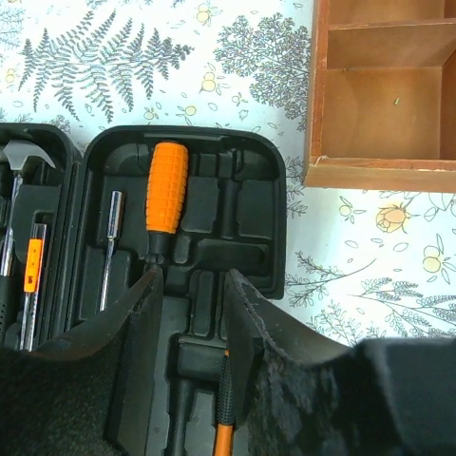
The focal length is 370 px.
(1) Determine whether the gripper lies to the right or left of the thick orange handle at <168, 171> in image coordinates.
Solution: right
(2) Which side of the gripper jaws is the thin screwdriver at <116, 211> on in the image, right or left?
Solution: left
